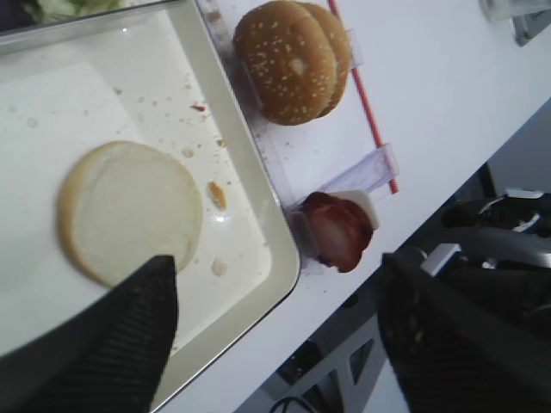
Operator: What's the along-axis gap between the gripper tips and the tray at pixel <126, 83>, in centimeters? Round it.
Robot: 18 cm
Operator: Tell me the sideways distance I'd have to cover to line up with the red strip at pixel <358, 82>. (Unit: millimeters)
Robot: 88 mm right
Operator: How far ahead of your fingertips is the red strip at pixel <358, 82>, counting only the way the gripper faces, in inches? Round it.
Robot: 14 in
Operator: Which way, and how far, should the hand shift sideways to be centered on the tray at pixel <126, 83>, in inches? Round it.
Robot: 4 in left
